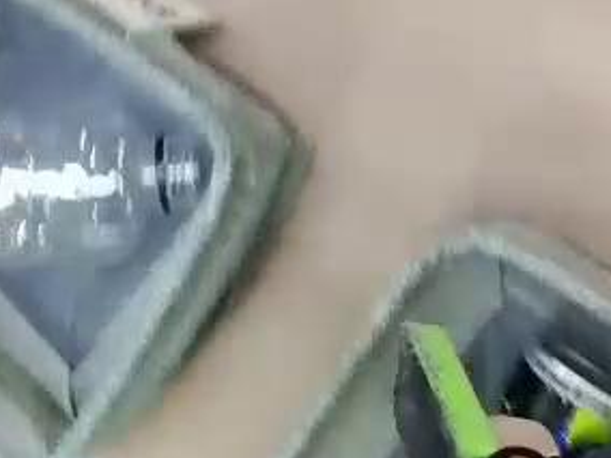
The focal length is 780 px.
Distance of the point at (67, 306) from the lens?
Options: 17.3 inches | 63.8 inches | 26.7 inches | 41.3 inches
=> 17.3 inches
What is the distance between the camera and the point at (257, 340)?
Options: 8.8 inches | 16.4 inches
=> 16.4 inches
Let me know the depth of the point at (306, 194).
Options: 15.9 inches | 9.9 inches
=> 15.9 inches
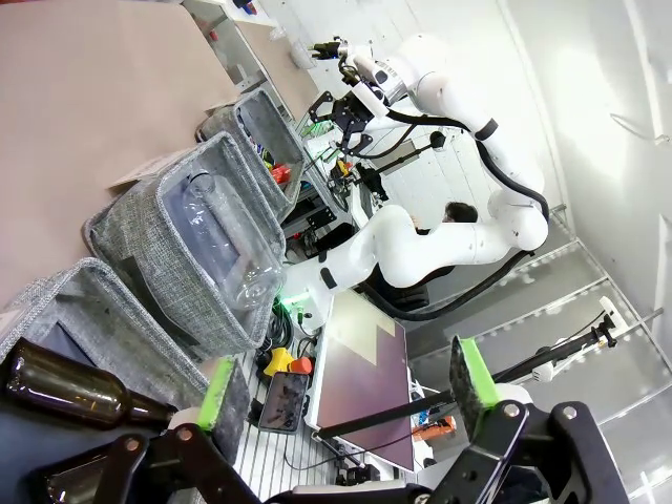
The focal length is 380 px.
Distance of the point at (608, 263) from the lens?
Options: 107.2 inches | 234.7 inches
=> 107.2 inches
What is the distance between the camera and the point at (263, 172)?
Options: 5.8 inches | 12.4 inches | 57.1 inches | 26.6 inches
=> 26.6 inches
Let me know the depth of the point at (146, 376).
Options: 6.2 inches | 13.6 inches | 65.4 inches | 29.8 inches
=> 13.6 inches
